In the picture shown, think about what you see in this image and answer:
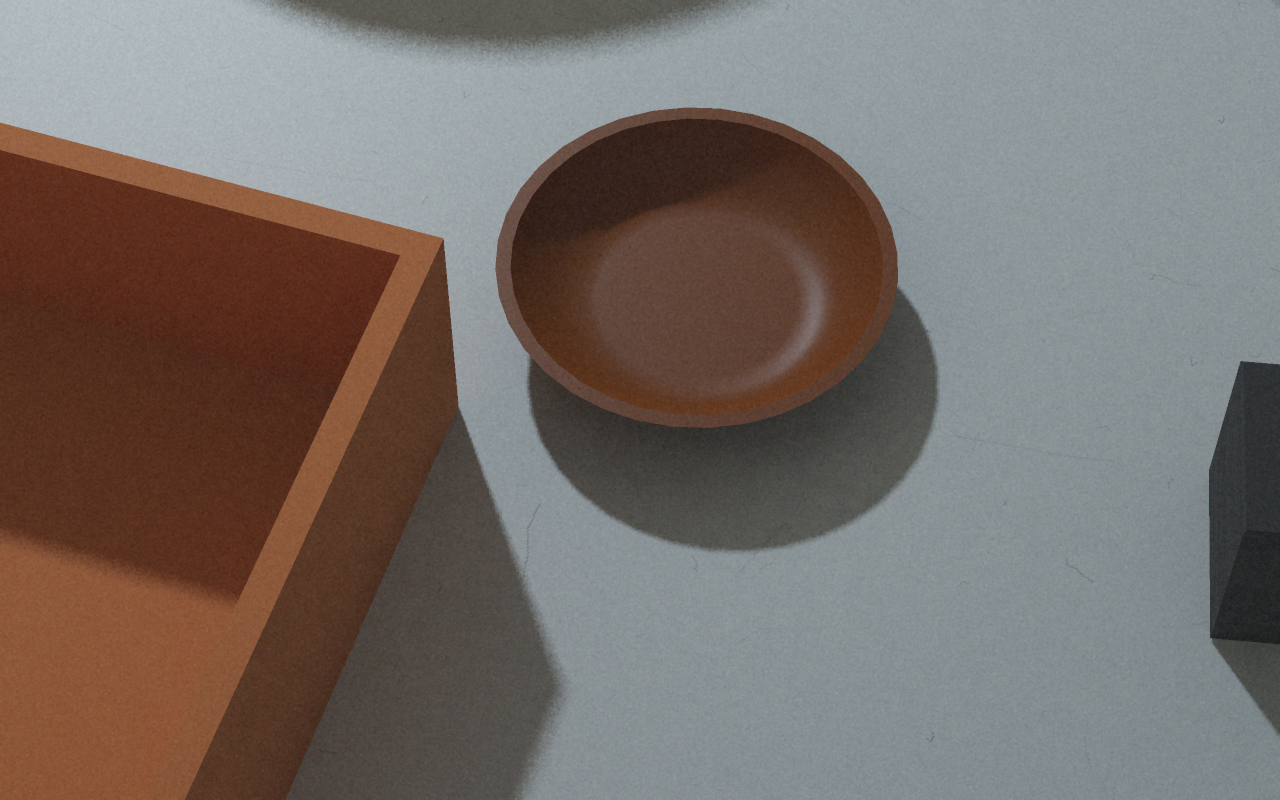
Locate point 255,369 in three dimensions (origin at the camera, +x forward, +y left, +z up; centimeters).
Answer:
(58.0, 7.6, 0.6)

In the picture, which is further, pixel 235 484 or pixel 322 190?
pixel 322 190

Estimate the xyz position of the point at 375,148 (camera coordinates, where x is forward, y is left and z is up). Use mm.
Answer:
(616, 56, 53)

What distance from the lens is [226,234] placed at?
0.545 metres

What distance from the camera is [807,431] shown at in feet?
1.887

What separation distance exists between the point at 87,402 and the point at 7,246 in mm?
34

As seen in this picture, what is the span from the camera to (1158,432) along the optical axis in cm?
57.5

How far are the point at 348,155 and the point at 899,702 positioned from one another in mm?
170

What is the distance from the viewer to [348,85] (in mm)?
626

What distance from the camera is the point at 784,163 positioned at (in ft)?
1.965

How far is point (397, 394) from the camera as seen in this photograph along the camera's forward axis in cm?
53.2

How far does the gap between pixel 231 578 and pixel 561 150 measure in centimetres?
11.2

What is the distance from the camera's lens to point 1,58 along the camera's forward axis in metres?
0.630

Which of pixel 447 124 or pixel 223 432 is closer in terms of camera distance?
pixel 223 432

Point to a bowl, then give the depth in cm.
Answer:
[696, 267], 59.3 cm

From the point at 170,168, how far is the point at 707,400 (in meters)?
0.113

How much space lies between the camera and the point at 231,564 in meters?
0.554

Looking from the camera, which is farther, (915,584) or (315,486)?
(915,584)
